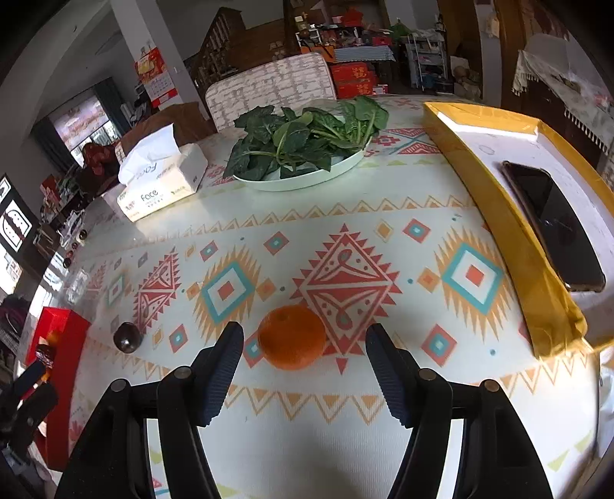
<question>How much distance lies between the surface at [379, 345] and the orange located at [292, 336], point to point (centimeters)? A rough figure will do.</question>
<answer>Looks like 4 cm.</answer>
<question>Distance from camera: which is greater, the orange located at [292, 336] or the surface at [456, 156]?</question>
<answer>The surface at [456, 156] is further away.</answer>
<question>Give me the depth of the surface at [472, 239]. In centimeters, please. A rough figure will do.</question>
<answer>Depth: 14 cm.</answer>
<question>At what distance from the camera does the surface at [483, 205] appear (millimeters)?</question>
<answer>The depth is 144 mm.</answer>
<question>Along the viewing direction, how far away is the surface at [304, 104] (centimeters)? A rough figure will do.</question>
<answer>Approximately 59 cm.</answer>
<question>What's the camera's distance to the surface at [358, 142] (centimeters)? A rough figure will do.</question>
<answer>Somewhere near 20 cm.</answer>
